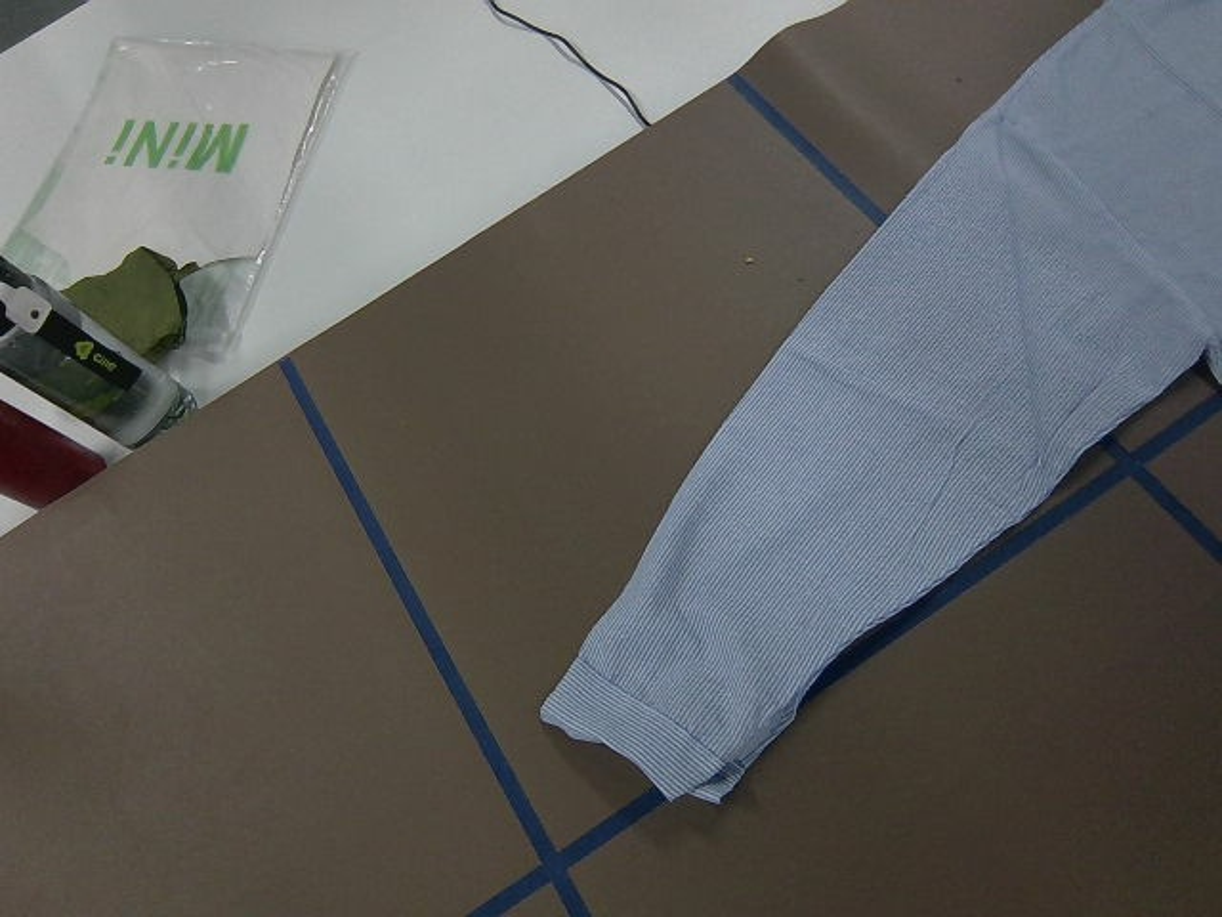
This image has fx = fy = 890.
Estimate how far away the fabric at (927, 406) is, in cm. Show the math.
True size ≈ 18.6 cm
Edges: (822, 298), (1028, 510)
Apparent size = √((1028 - 822)² + (510 - 298)²) = 296 px
Distance = focal length · true size / apparent size = 890 · 18.6 / 296 = 55.9 cm
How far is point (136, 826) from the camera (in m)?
0.536
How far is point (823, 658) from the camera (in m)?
0.492
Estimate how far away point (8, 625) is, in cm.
60.5
